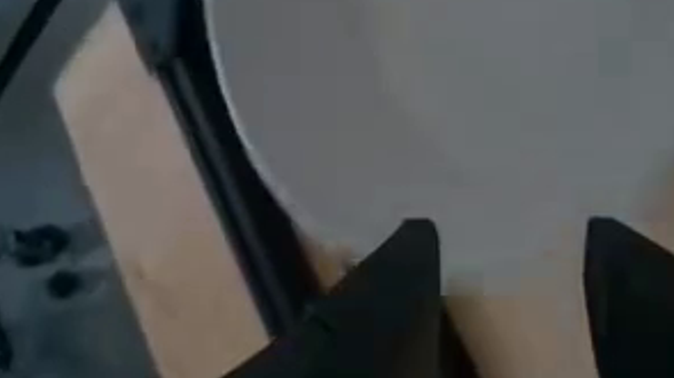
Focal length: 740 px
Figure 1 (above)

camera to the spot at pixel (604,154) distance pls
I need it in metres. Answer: 0.225 m
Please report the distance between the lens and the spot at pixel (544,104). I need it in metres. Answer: 0.238 m
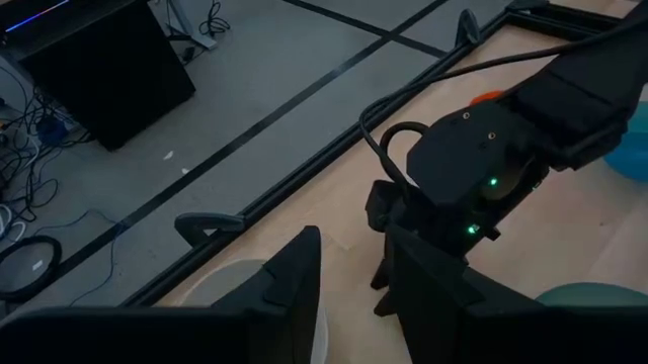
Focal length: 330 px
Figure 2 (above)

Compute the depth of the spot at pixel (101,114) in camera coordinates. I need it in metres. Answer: 1.672 m
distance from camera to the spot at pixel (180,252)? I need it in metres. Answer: 1.341 m
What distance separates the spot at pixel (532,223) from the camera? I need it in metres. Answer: 0.410 m
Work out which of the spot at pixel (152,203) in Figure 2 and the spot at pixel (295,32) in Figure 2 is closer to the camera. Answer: the spot at pixel (152,203) in Figure 2
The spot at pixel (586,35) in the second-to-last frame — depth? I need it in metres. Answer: 0.225 m
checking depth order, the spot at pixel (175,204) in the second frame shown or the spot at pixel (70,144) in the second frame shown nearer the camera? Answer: the spot at pixel (175,204) in the second frame shown
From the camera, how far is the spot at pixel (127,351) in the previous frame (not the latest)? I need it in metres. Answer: 1.915 m
